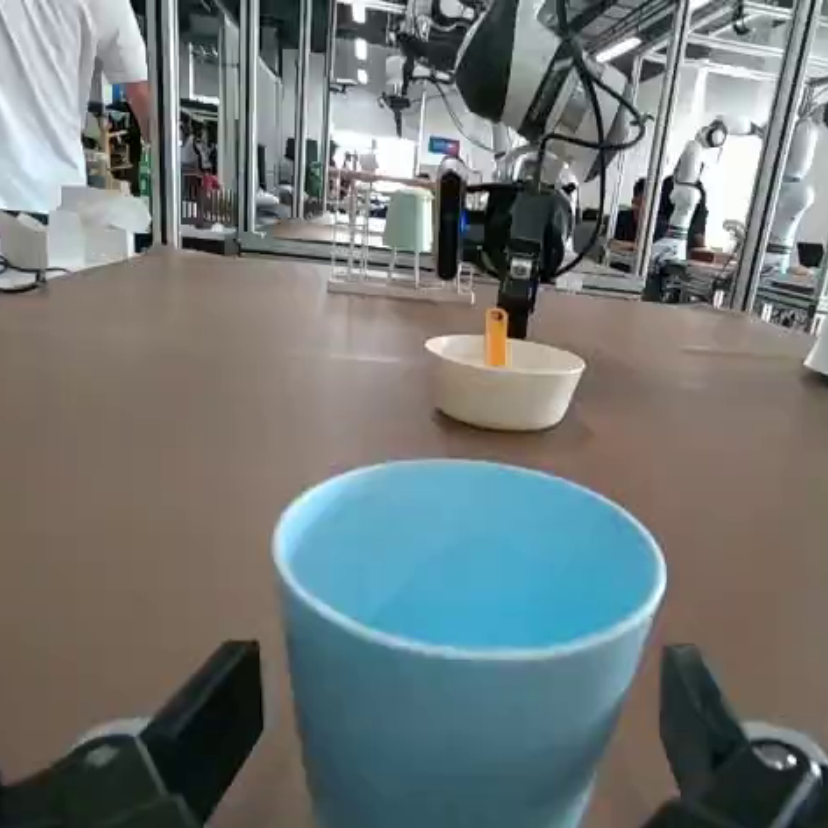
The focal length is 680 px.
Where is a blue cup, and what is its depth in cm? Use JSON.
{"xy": [472, 600], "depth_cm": 17.5}
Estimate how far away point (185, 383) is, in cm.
49.7
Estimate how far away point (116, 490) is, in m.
0.322
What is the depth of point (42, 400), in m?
0.425
